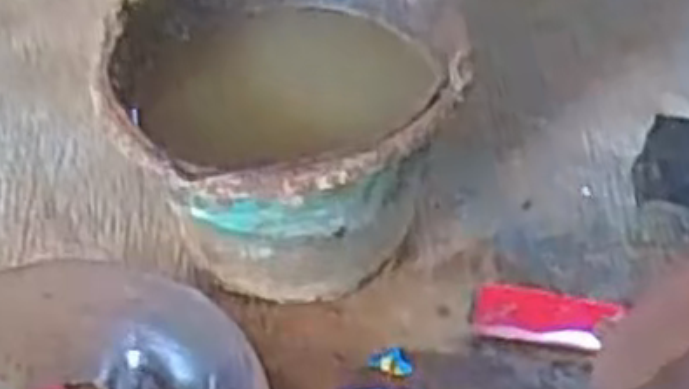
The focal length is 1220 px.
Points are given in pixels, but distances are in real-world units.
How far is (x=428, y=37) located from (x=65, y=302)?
32.6cm

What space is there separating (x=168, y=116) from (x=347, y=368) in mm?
206

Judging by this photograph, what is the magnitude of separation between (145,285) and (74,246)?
222 millimetres

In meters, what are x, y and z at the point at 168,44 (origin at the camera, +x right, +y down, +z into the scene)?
(-0.125, -0.106, 0.851)

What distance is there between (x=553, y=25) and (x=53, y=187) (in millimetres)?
446

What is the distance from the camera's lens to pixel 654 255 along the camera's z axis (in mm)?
877

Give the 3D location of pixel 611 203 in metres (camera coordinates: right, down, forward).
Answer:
(0.198, 0.006, 0.921)

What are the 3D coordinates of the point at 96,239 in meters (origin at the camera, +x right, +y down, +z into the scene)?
(-0.191, 0.035, 0.932)

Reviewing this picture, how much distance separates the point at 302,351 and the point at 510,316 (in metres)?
0.140

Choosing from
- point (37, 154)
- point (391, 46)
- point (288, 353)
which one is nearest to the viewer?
point (288, 353)

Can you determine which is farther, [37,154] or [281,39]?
[37,154]

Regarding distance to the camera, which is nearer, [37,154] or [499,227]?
[499,227]

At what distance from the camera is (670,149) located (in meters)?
0.885

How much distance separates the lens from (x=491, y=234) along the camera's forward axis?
89.5 centimetres

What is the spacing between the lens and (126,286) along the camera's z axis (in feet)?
2.411

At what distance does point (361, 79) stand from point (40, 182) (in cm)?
28.0

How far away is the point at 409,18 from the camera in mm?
879

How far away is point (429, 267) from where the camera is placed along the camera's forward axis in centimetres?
88.0

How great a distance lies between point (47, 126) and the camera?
3.296 feet

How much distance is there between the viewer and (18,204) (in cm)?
95.9

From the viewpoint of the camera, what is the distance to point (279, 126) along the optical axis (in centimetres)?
85.5

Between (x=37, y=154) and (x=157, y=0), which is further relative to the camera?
(x=37, y=154)

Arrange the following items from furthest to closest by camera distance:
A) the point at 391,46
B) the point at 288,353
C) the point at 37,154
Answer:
1. the point at 37,154
2. the point at 391,46
3. the point at 288,353
